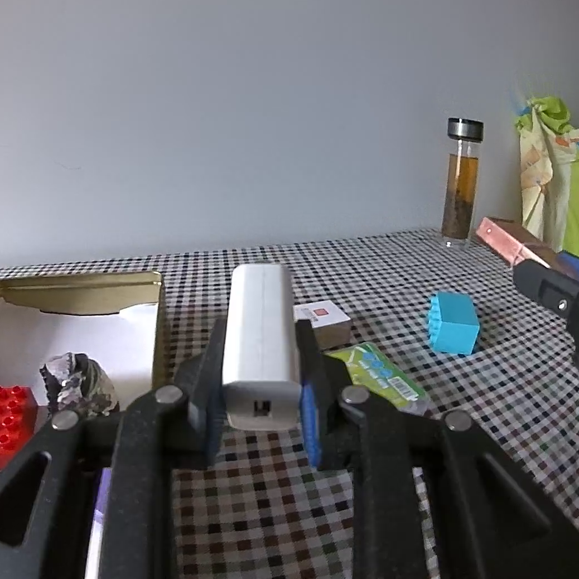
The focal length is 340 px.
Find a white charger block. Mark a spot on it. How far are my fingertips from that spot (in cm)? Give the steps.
Where the fingertips would meet: at (260, 331), depth ~ 13.1 cm
White charger block: at (260, 362), depth ~ 8.8 cm
Forward = object depth - fingertip depth = 8.8 - 13.1 = -4.3 cm
Right of the fingertips ~ 0.0 cm
Down from the fingertips ~ -0.3 cm
Straight-line distance = sqrt(forward**2 + right**2 + down**2) = sqrt((-4.3)**2 + 0.0**2 + (-0.3)**2) = 4.3 cm
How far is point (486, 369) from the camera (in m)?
0.230
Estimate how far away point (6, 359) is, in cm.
22.2
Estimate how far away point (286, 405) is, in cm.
8.9
